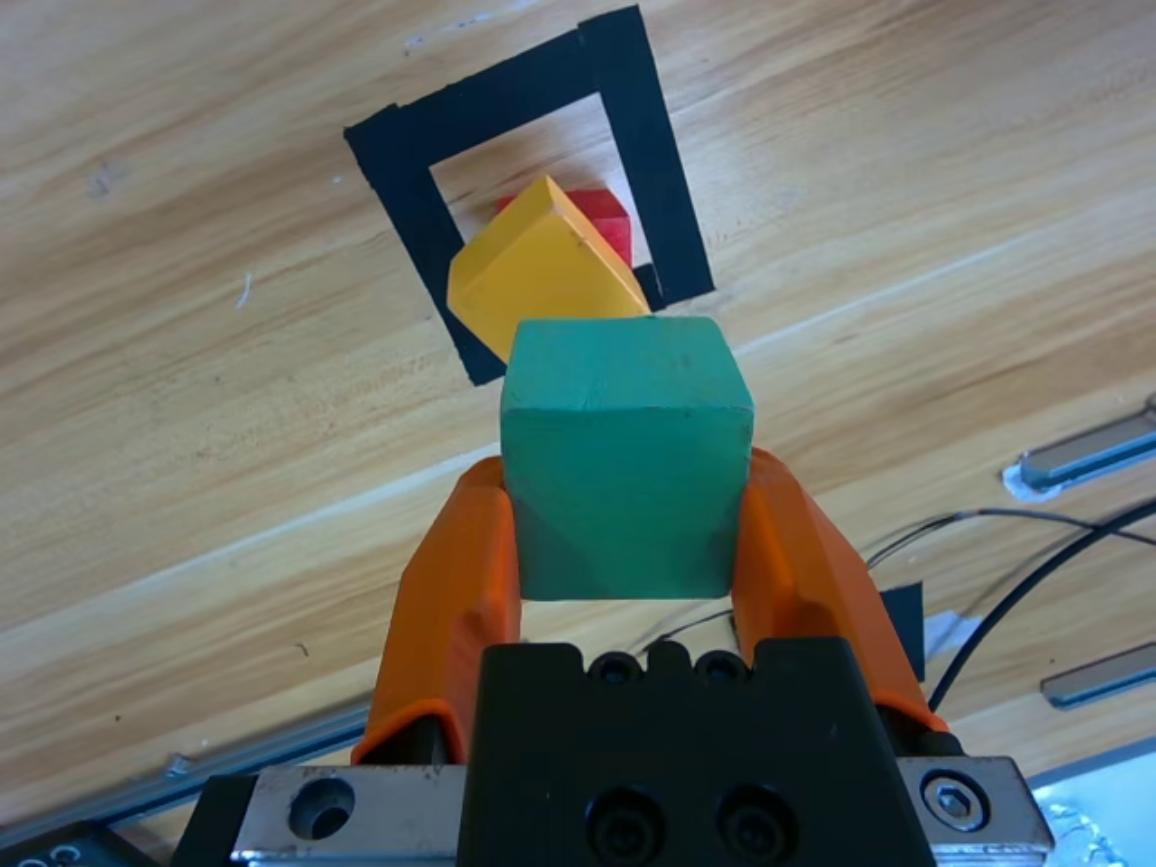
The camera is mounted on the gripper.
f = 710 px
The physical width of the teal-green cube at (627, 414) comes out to 4.0 centimeters.
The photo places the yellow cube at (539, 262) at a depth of 18.0 centimeters.
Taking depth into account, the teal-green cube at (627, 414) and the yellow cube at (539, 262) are 8.0 centimeters apart.
